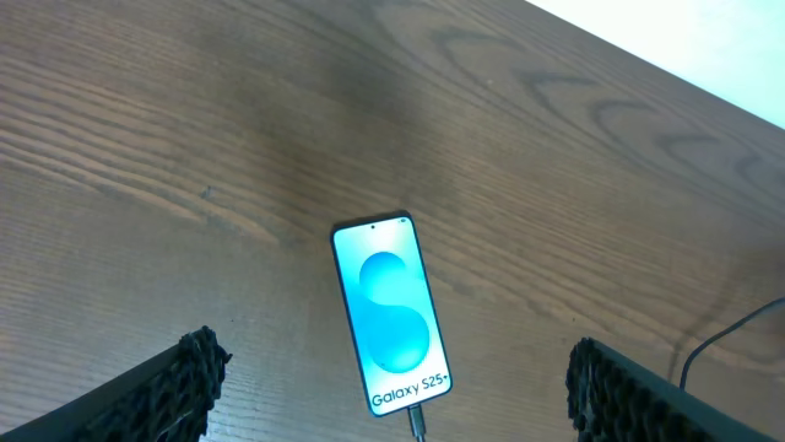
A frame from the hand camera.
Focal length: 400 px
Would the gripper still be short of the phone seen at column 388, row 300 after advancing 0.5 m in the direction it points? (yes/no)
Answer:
no
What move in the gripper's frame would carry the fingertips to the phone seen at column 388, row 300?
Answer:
0.006 m left, then 0.135 m down, then 0.202 m forward
